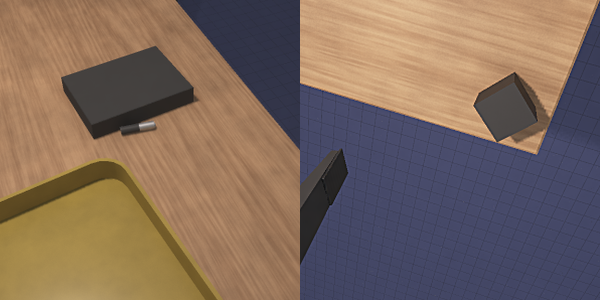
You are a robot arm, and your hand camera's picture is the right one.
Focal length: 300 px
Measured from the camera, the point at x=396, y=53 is 0.22 m away.
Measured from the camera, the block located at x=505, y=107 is 0.19 m away.
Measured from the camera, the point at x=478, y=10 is 0.20 m away.
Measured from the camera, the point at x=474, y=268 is 1.36 m away.
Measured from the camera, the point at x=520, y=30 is 0.20 m away.
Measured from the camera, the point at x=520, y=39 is 0.20 m away.
